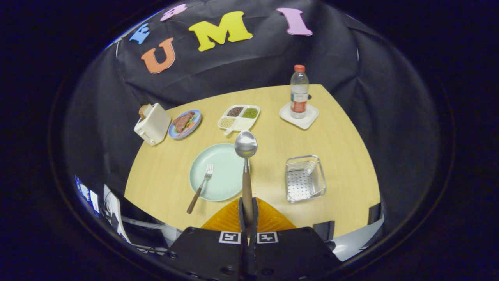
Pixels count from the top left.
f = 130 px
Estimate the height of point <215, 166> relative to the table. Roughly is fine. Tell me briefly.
Its height is 0 inches.
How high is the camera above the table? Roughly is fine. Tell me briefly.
It's 13 inches up.
